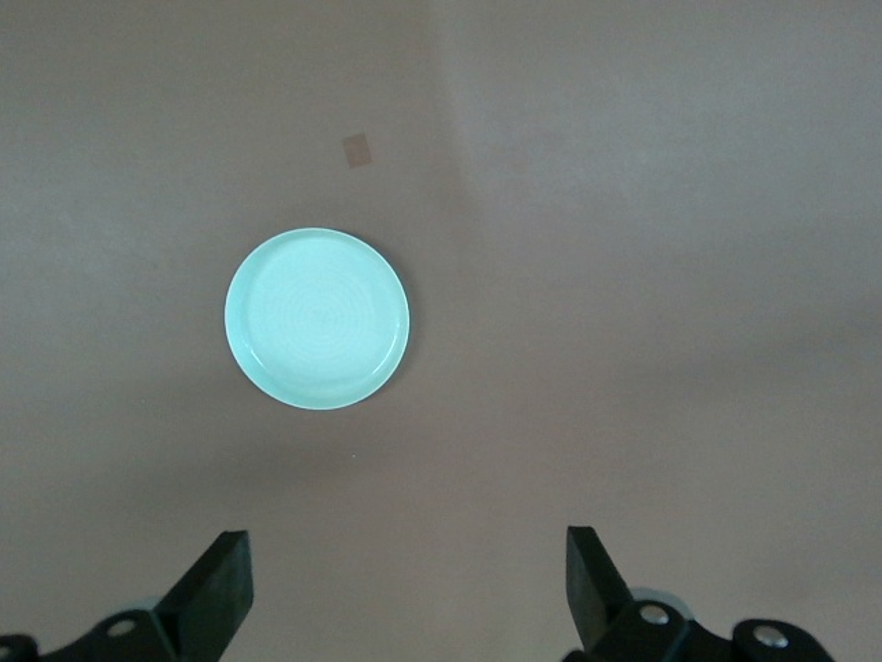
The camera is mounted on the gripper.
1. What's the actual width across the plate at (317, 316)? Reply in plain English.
The estimated width of the plate at (317, 316) is 18.6 cm.
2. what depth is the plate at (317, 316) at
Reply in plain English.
The plate at (317, 316) lies at roughly 55.3 cm from the camera.
